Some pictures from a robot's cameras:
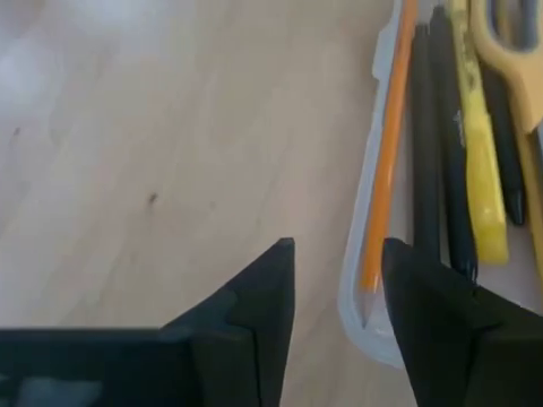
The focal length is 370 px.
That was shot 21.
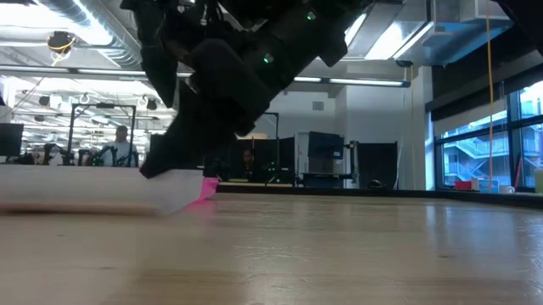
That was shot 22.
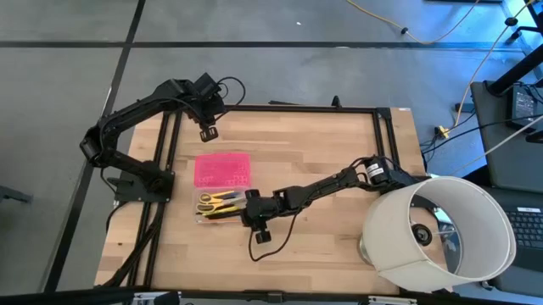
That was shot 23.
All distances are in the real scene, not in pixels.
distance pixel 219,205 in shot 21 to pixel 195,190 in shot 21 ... 1.1 cm.
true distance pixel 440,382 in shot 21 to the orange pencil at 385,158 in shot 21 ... 8.4 cm.
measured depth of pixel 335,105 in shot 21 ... 14.6 cm.
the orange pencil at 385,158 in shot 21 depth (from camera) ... 13.3 cm.
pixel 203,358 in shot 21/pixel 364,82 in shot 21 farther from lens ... Pixel 364,82 in shot 21.
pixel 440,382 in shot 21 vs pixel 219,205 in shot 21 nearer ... Pixel 440,382 in shot 21.
